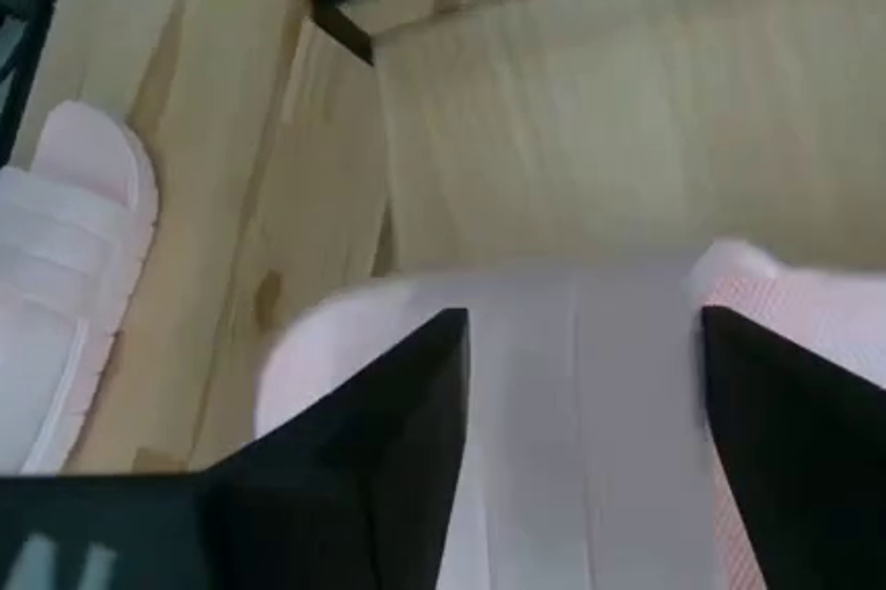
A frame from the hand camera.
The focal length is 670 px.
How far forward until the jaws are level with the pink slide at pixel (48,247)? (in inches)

approx. 10.0 inches

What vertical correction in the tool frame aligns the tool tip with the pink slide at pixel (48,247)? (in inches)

down: 3.6 inches

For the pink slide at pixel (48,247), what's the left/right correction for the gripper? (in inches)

left: 11.3 inches

